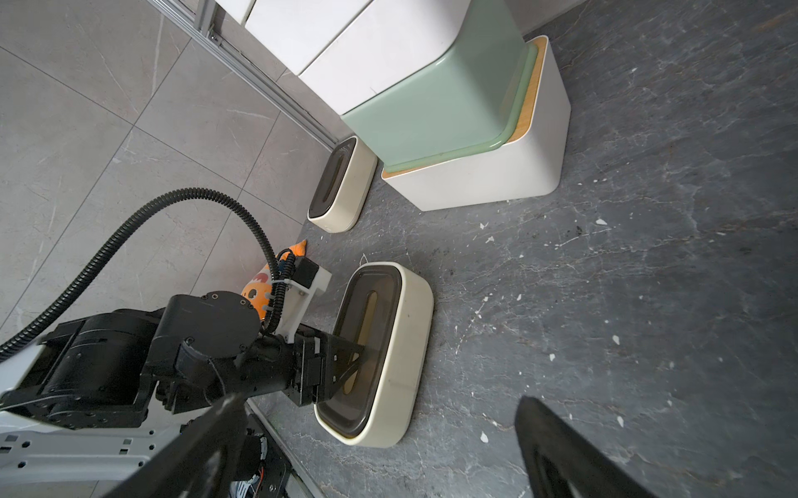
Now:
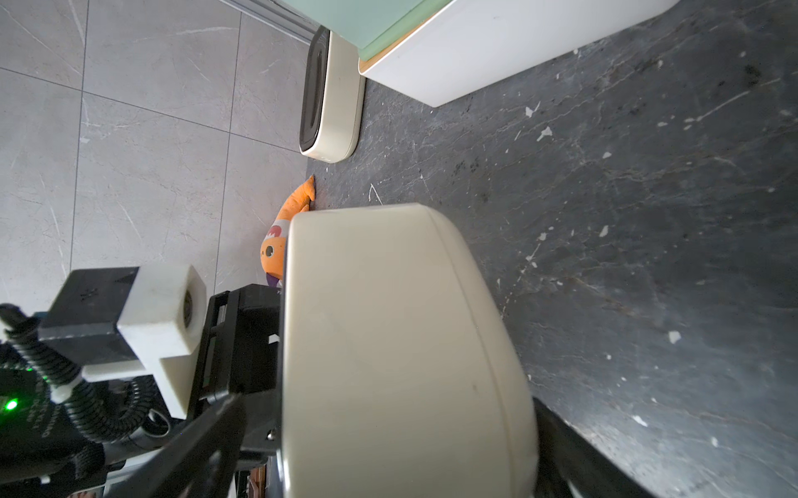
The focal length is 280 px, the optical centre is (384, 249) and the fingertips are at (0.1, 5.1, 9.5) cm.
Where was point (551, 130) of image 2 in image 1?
[493, 238]
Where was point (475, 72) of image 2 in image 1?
[454, 197]
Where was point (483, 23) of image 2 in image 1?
[464, 175]
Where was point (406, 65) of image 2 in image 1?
[415, 182]
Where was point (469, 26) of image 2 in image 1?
[456, 174]
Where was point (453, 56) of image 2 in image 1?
[444, 185]
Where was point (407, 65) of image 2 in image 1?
[415, 183]
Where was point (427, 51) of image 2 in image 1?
[430, 179]
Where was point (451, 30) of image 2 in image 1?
[446, 173]
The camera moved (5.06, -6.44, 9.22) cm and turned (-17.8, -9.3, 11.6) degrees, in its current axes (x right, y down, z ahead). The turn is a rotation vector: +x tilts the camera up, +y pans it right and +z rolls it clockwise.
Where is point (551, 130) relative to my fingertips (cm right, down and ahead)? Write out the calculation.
Same point in image 1: (493, 238)
Lens distortion: small, but non-square pixels can throw off triangulation
Depth by eye ~ 20.4 cm
Right of the camera ~ 12.2 cm
Down from the camera ~ -8.1 cm
From the fingertips = (right, down, depth) - fingertips = (12.2, -8.1, 20.4) - (0.1, 5.1, 9.5) = (12.1, -13.2, 10.9) cm
Between the fingers? no
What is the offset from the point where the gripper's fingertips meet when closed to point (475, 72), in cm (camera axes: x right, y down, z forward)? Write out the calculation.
Same point in image 1: (454, 197)
Lens distortion: small
Without the rotation = (454, 197) rotated by (17.8, 9.3, -11.6) degrees = (493, 71)
Disparity in x = 493 - 475 = 18 px
Pixels from centre = 493 - 384 = 109 px
Depth = (focal length * move right - pixels from centre * move ahead) / disparity = (280 * 5.06 - 109 * 9.22) / 18 = (1416.8 - 1004.98) / 18 = 411.82 / 18 = 22.9 cm
Right of the camera ~ 7.5 cm
Down from the camera ~ -13.6 cm
From the fingertips = (right, down, depth) - fingertips = (7.5, -13.6, 22.9) - (0.1, 5.1, 9.5) = (7.4, -18.7, 13.4) cm
Between the fingers? no
